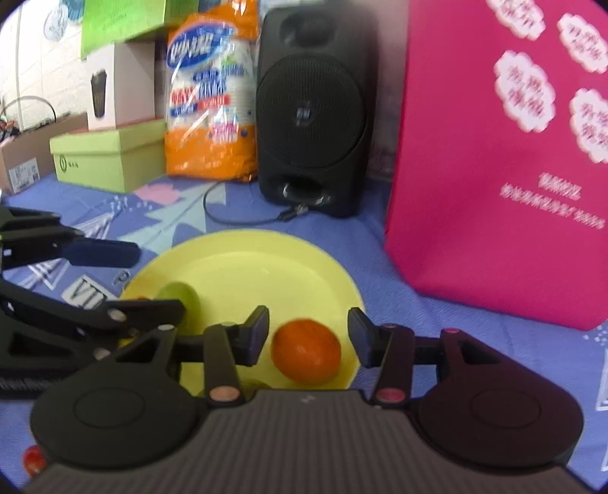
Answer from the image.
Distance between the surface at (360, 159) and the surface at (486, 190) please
12.9 cm
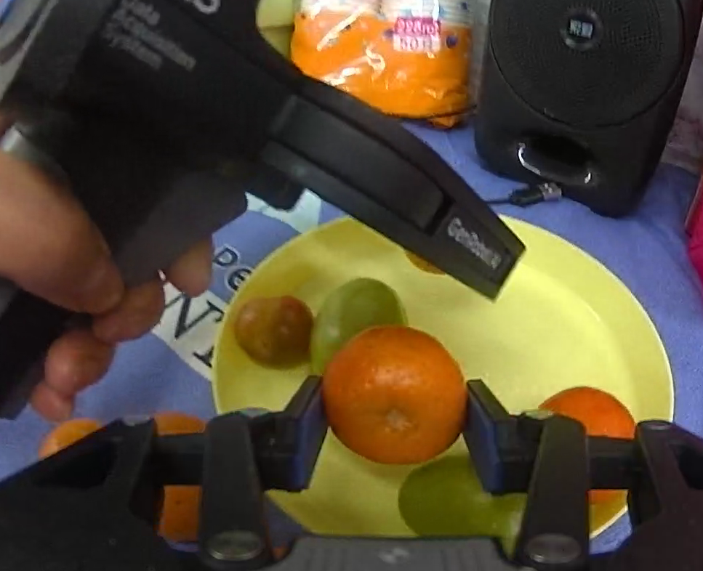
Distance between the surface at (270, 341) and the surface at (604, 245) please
19.6 cm
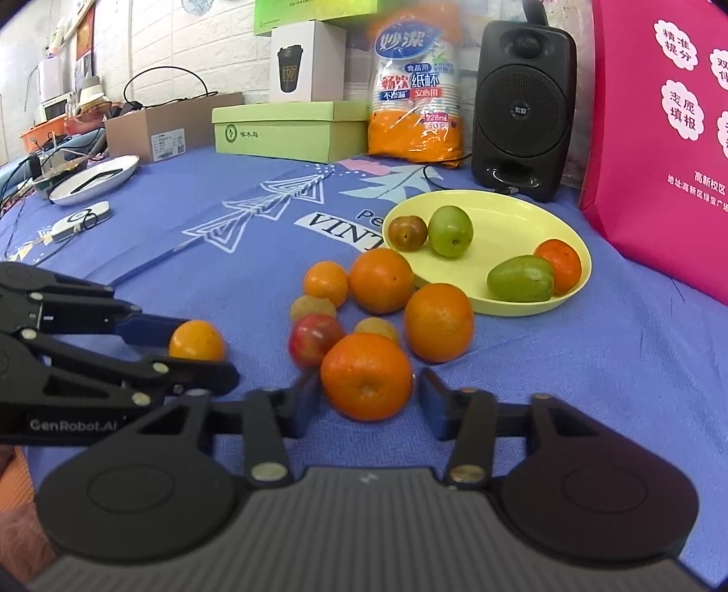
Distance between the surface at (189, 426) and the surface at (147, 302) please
19.6 cm
